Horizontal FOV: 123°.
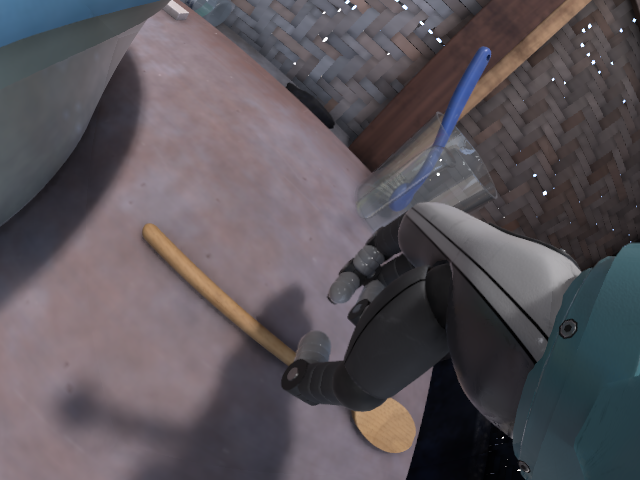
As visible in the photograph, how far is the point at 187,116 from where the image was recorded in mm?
261

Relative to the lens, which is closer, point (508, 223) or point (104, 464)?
point (104, 464)

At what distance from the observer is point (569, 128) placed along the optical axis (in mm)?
349

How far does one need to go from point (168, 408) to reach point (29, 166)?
0.524 feet

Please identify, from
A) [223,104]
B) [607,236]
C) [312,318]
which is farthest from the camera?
[607,236]

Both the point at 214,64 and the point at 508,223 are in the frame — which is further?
the point at 508,223

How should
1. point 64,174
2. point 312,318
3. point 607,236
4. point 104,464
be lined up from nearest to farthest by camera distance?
point 104,464 → point 64,174 → point 312,318 → point 607,236

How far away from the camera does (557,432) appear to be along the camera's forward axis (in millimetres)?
30

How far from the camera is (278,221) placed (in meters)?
0.28

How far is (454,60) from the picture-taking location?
1.120 feet

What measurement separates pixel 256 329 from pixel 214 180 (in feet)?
0.44

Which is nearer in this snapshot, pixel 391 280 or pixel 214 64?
pixel 391 280

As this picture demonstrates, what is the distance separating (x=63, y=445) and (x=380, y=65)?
0.58 meters

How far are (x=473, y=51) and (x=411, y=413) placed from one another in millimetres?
464

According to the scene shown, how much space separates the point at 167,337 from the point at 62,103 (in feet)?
0.49

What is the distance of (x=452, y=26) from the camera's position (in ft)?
1.13

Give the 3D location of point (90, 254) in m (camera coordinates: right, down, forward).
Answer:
(-0.150, 0.009, 0.155)

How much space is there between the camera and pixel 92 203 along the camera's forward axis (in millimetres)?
168

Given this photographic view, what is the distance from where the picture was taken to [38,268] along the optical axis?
12.6 centimetres

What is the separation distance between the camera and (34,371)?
10.1 cm

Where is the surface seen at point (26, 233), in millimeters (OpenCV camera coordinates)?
(-191, -4, 127)

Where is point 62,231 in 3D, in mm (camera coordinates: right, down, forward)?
(-171, -6, 146)

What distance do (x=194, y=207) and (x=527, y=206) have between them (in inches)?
21.44
